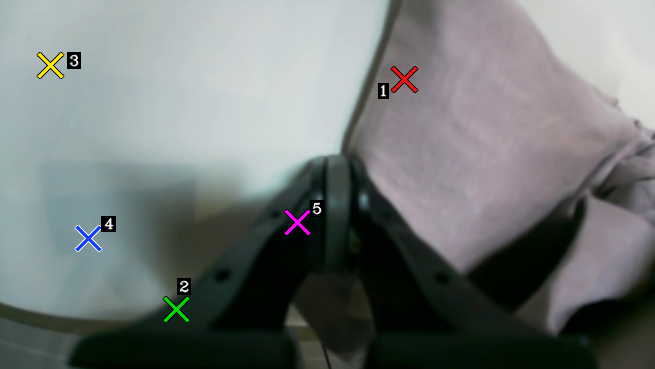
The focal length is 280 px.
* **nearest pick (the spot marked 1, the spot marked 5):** The spot marked 5
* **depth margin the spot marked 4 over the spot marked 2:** 2.1 inches
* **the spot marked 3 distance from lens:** 2.9 inches
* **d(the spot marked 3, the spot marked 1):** 4.5 inches
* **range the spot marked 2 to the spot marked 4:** 3.3 inches
